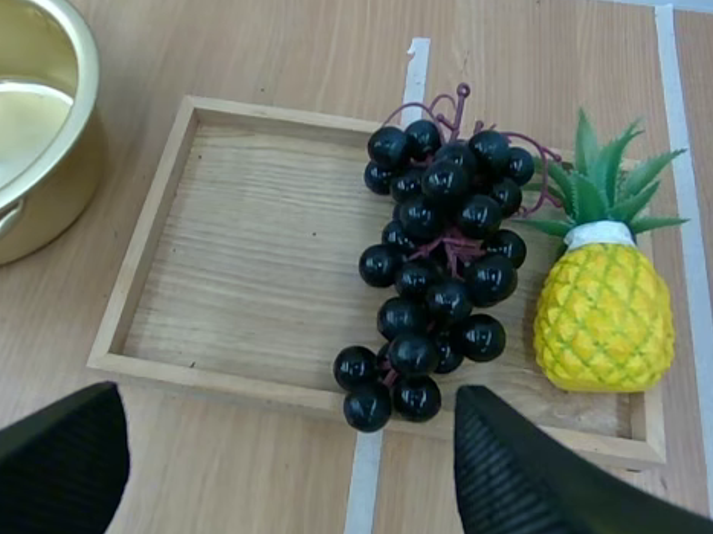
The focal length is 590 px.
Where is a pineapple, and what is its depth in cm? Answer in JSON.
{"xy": [602, 328], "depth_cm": 23.9}
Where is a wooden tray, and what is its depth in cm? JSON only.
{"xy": [238, 298], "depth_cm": 30.1}
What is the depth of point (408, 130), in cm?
29.8
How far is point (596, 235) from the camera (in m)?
0.27
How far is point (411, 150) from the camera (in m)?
0.29
